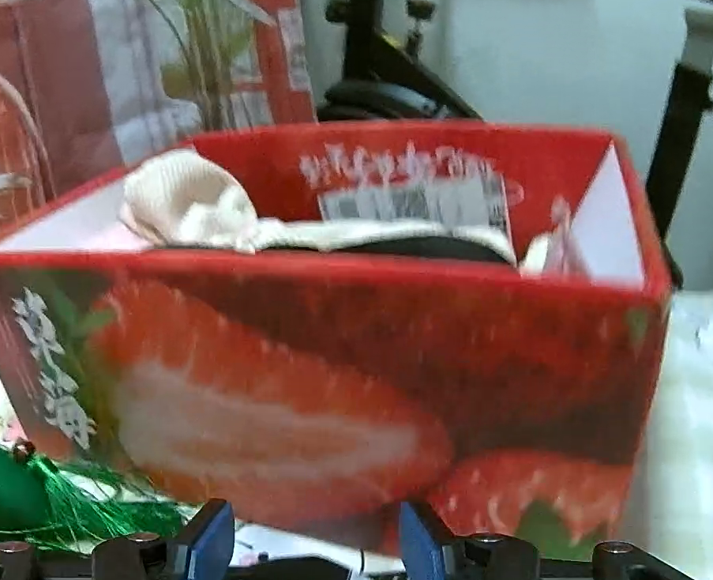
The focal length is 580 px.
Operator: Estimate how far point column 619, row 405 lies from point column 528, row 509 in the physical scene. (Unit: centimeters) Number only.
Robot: 5.4
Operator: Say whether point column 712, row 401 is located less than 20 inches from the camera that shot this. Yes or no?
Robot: Yes
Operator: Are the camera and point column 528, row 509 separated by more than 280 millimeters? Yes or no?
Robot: No
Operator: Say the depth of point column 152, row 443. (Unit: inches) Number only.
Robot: 9.7
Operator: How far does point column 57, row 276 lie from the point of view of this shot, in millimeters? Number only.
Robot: 220
